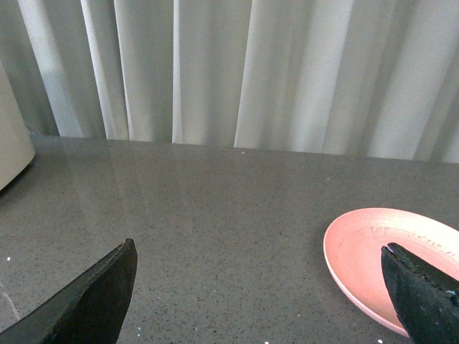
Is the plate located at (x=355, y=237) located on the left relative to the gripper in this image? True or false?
False
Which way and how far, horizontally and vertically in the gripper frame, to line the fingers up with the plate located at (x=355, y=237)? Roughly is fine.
Right: 0.18 m, down: 0.22 m
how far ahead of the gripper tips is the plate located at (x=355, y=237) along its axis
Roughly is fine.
Approx. 0.28 m
